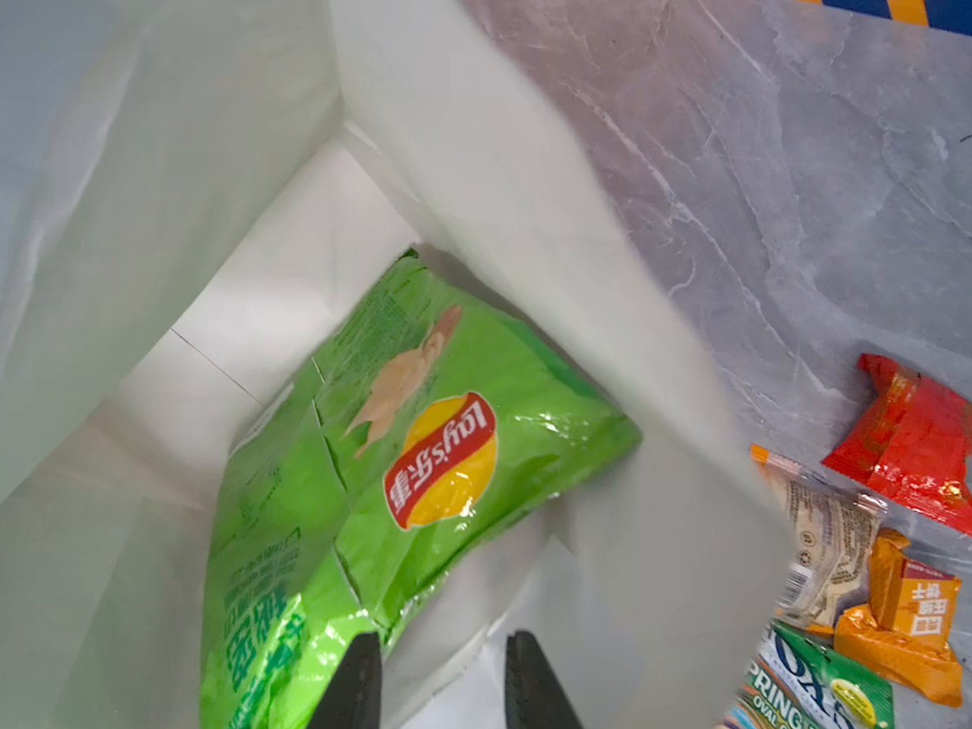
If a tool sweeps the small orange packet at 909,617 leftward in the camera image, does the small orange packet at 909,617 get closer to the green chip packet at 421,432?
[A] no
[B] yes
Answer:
[B] yes
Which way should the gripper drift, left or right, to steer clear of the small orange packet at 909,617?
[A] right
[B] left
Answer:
[B] left
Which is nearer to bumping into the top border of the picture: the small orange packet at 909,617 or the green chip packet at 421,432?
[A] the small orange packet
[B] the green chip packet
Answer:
[B] the green chip packet
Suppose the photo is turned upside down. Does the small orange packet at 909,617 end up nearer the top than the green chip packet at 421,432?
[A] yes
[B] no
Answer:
[A] yes
